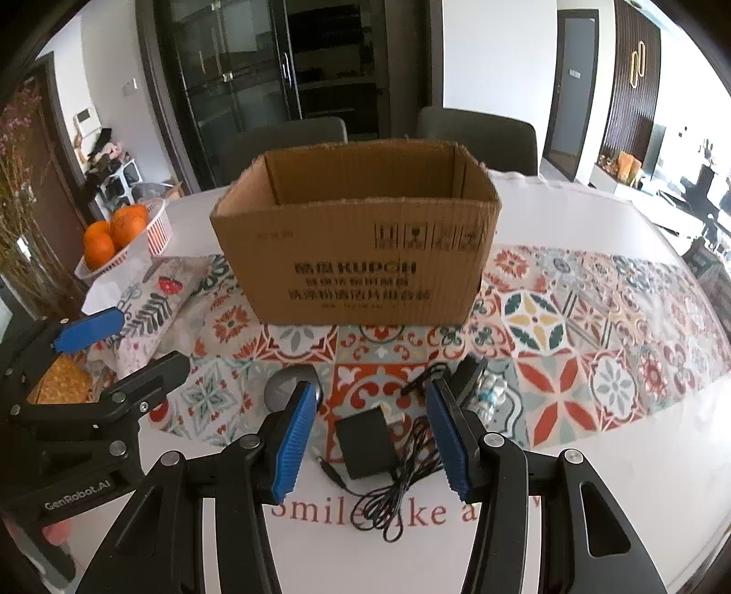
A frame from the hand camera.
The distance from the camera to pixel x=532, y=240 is 15.3 inches.
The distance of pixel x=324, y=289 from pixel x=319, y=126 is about 21.2 inches.
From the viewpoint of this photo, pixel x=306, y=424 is 3.9 inches away.
